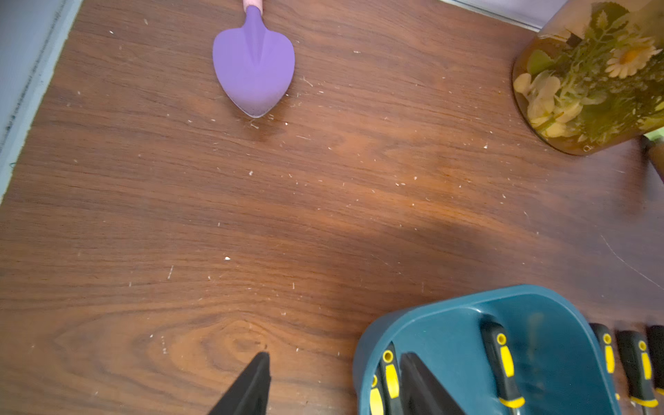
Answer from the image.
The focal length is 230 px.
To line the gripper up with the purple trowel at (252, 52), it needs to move 7 cm to the left.
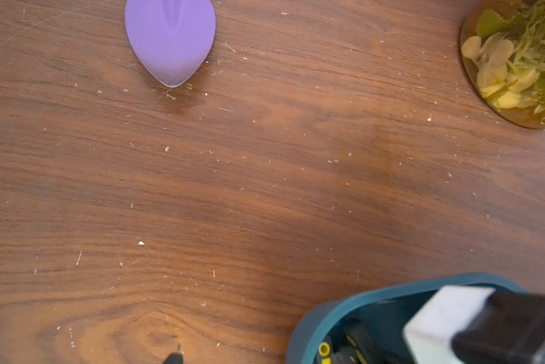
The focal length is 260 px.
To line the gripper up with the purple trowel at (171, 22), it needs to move 7 cm to the left.
